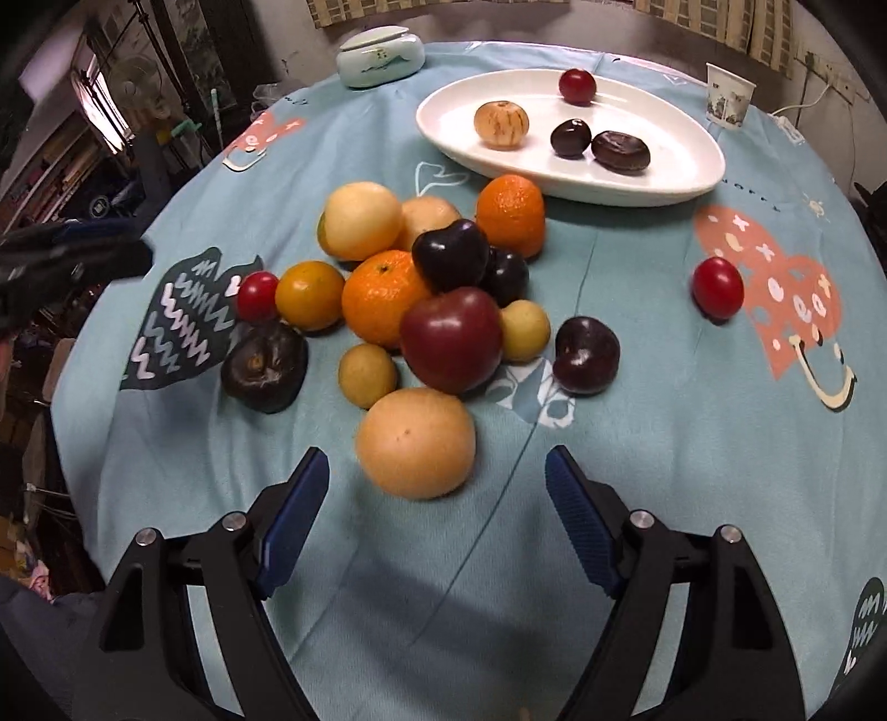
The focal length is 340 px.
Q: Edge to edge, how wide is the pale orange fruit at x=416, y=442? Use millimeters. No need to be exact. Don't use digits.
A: forty-four millimetres
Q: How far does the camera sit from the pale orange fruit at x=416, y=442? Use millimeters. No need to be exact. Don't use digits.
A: one hundred twelve millimetres
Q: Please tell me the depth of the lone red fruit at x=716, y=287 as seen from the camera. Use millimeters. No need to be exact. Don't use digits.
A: one hundred twenty-six millimetres
